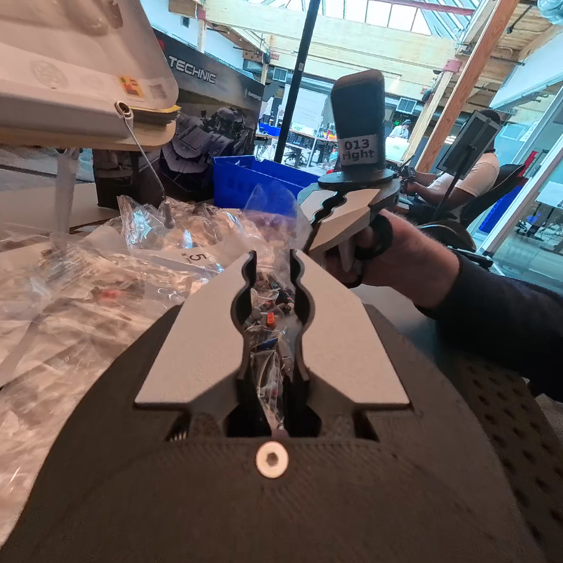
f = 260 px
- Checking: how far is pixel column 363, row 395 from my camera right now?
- 2.6 inches
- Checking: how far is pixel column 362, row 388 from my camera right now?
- 2.6 inches
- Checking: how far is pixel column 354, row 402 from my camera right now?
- 2.5 inches
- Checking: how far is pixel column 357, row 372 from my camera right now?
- 2.8 inches
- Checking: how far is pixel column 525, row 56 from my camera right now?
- 176.5 inches
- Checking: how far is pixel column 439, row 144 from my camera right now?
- 132.2 inches
